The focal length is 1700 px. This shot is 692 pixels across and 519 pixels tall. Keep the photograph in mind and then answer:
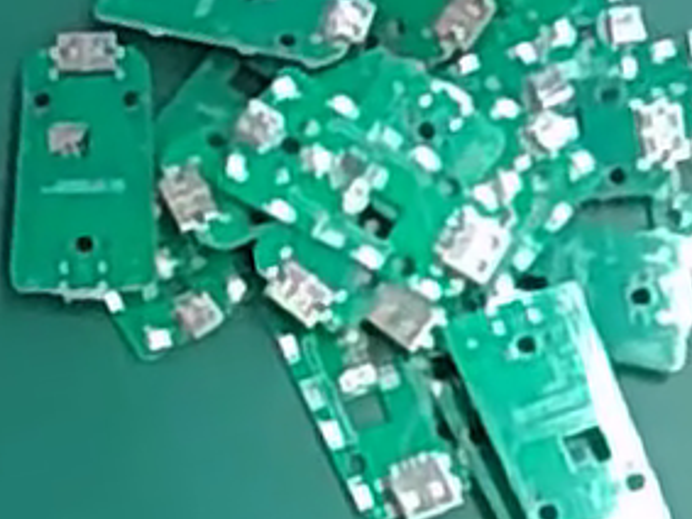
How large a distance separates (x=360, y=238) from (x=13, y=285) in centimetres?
7.8

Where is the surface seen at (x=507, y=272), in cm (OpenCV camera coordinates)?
(3.6, 0.3, 38.3)

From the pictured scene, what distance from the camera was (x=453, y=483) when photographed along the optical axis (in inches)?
14.61

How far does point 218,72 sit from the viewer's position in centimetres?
39.6

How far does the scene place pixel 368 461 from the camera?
1.222 ft

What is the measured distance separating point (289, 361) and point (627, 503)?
0.079 m

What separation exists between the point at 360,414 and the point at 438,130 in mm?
67

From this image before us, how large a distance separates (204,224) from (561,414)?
0.292 feet

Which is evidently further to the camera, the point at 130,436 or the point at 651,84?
the point at 651,84

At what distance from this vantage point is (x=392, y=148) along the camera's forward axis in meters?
0.384

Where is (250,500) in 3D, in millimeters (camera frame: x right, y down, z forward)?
(-21, 52, 370)

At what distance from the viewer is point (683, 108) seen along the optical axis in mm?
411

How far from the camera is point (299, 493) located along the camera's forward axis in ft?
1.213

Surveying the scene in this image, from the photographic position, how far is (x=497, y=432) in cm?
36.9

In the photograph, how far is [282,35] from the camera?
39.4 cm

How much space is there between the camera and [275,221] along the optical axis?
0.378 metres

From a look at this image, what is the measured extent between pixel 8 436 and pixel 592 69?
162 millimetres

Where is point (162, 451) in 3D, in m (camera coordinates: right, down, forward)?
(-0.040, 0.042, 0.371)

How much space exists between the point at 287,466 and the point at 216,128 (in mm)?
79

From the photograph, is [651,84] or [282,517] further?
[651,84]
